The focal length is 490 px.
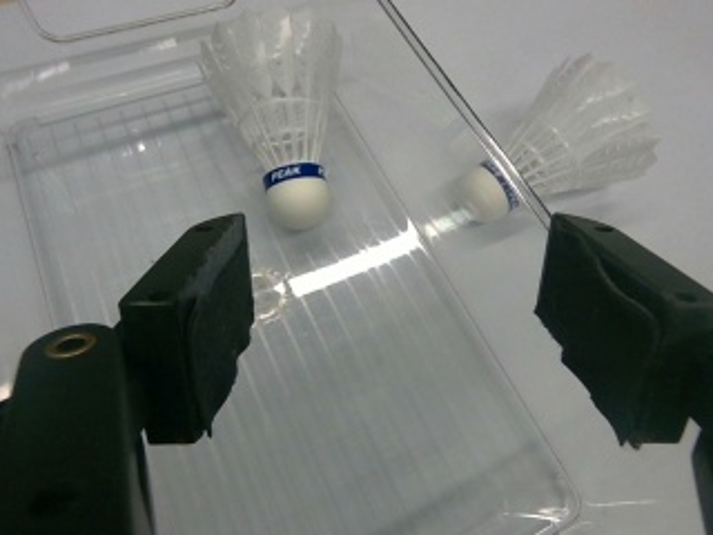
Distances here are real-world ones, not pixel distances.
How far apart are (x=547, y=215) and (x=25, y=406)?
219mm

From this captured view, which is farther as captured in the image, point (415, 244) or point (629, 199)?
point (629, 199)

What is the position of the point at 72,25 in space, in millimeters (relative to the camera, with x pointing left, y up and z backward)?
(153, 130, -261)

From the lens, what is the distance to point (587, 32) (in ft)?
0.991

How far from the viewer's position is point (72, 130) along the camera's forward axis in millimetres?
229

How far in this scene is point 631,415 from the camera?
8.0cm

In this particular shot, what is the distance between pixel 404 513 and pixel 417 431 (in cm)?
2.9

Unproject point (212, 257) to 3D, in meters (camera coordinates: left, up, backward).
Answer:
(0.026, 0.002, -0.089)

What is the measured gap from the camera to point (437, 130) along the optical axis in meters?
0.251

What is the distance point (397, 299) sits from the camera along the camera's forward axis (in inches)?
8.07

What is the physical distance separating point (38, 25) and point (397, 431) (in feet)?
0.906

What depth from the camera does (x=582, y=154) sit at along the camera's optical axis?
8.04 inches

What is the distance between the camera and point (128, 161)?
0.735ft

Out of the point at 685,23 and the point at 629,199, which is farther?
the point at 685,23

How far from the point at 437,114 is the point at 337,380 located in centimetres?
15.1

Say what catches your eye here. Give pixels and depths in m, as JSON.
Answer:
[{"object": "shuttlecock", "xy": [286, 105], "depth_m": 0.191}]

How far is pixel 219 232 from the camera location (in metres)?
0.097

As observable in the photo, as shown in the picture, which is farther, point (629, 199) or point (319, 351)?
point (629, 199)
